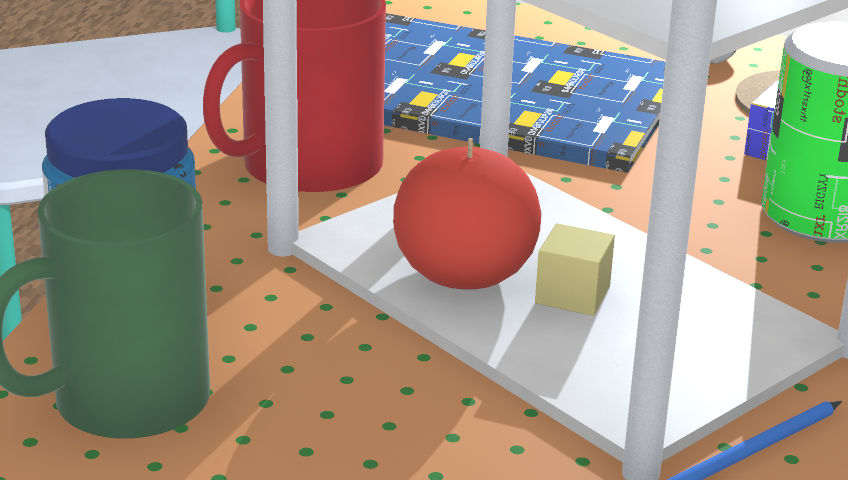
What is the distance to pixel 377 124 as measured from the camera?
100.9 cm

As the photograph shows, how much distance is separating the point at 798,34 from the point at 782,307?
16.7cm

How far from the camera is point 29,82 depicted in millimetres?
2240

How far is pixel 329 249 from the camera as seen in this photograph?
0.926 metres

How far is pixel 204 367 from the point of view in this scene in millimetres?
796

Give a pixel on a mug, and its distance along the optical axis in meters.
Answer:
(119, 303), 0.745 meters

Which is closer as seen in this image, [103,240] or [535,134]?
[103,240]

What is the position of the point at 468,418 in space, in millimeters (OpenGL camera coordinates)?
(21, -86, -803)

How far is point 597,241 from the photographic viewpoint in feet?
2.874

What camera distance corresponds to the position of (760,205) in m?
1.003

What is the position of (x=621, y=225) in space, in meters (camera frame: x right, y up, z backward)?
(0.113, 0.008, -0.960)

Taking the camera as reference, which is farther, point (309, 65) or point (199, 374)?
point (309, 65)

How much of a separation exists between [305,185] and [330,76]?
7.2cm

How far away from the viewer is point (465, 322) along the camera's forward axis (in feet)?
2.834

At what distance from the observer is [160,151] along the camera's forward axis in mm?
807

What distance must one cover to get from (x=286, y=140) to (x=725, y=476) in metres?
0.298

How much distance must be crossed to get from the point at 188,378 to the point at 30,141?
1.369m

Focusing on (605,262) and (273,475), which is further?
(605,262)
